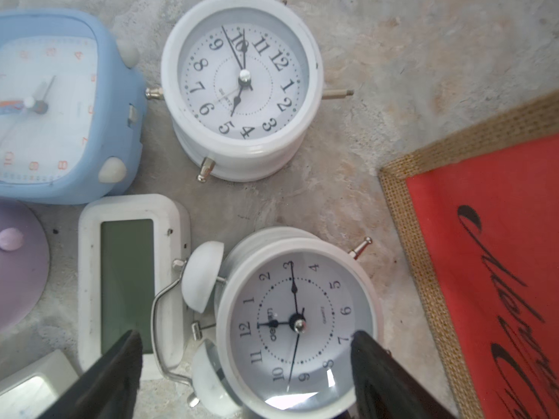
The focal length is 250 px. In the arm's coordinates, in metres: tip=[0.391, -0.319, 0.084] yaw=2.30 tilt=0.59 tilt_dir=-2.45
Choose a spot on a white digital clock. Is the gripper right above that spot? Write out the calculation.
White digital clock: at (129, 280)
Spot straight below the gripper: (250, 319)
Error right in the picture: about -0.062 m
Error up in the picture: about 0.015 m
Picture right, in the arm's axes = (cos(yaw), sin(yaw)) = (cos(2.30), sin(2.30)) = (-0.666, 0.746)
Picture up, in the arm's axes = (-sin(yaw), cos(yaw)) = (-0.746, -0.666)
Move = error right * picture right + error up * picture up = -0.062 * (-0.666, 0.746) + 0.015 * (-0.746, -0.666) = (0.030, -0.056) m
New position = tip + move = (0.391, -0.319) + (0.030, -0.056) = (0.421, -0.375) m
Distance to move = sqrt(0.030^2 + (-0.056)^2) = 0.064 m
Lined up (within 0.02 m)? 0.064 >= 0.02, so no
